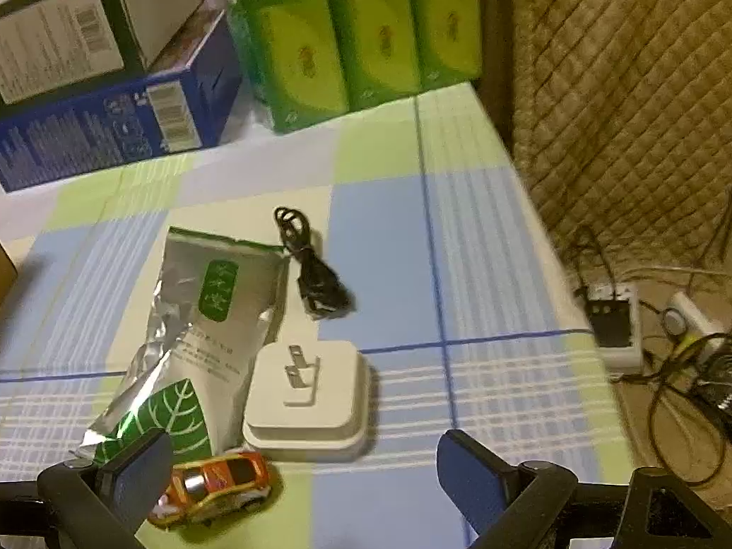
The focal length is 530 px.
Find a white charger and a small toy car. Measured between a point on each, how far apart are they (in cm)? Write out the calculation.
White charger: pixel (307, 404), depth ≈ 26.1 cm
Small toy car: pixel (213, 487), depth ≈ 23.8 cm
Difference across the image ≈ 5.8 cm
Depth difference = 26.1 − 23.8 = 2.3 cm
Straight-line distance = √(difference across the image² + depth difference²) = √(5.8² + 2.3²) = 6.2 cm
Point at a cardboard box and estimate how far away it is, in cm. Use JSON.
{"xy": [76, 31], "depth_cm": 41.3}
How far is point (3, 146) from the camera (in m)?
0.51
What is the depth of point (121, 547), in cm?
6.6
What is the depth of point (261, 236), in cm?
40.4
